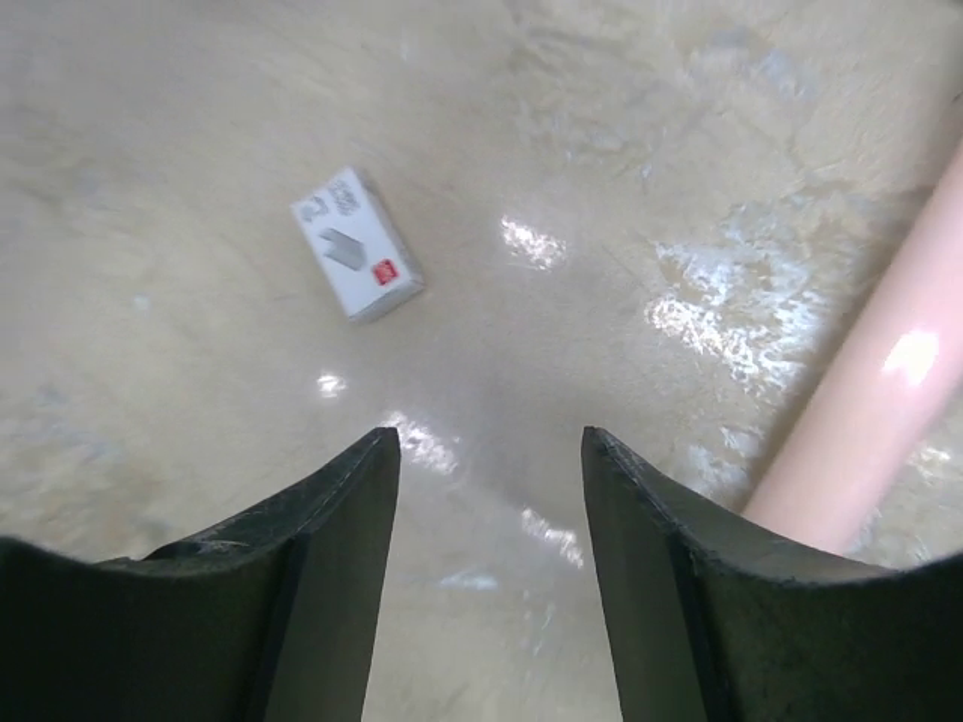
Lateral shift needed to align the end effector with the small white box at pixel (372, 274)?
left 1.8 inches

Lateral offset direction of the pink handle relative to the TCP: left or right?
right

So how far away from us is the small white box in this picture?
around 9.1 inches

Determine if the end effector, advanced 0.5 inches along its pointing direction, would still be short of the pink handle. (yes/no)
yes

